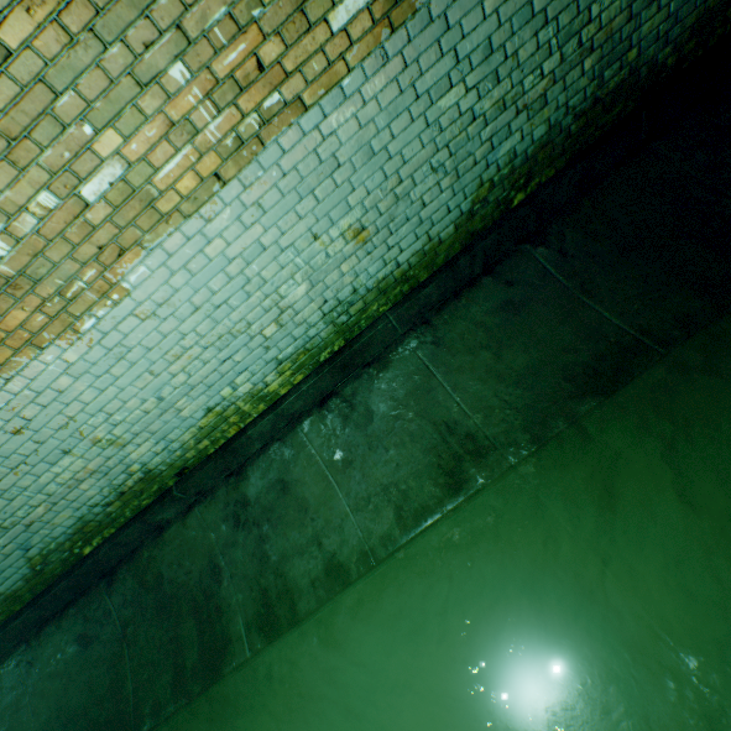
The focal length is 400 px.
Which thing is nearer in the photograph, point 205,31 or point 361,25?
point 205,31

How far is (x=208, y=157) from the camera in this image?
2212 millimetres

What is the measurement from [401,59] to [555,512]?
297cm

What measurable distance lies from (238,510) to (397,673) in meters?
1.83

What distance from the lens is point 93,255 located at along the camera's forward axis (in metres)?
2.25

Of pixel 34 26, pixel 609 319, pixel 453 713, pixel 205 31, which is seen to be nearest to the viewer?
pixel 34 26

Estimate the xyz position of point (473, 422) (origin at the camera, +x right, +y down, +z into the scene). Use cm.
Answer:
(84, 45, 311)

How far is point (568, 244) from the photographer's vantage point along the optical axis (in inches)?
130

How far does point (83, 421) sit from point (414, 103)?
317 centimetres

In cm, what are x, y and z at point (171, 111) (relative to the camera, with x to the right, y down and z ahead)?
(-99, -129, 202)

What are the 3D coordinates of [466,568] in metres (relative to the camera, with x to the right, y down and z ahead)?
(0.70, 1.40, 2.72)

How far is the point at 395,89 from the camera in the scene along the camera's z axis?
95.7 inches

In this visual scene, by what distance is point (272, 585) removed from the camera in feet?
10.5

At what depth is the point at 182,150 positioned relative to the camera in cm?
214

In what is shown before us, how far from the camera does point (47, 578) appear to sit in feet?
12.0

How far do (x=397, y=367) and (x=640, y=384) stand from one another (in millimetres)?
1759

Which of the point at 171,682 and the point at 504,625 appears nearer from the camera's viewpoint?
the point at 504,625

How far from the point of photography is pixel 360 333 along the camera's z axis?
136 inches

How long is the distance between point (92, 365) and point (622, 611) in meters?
3.60

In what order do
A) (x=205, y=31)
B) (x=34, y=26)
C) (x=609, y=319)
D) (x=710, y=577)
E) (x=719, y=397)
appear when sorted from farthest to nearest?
(x=609, y=319) > (x=719, y=397) > (x=710, y=577) > (x=205, y=31) > (x=34, y=26)

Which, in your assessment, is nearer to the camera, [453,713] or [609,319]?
[453,713]

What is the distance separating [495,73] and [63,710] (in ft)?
20.7

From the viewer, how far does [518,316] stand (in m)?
3.29
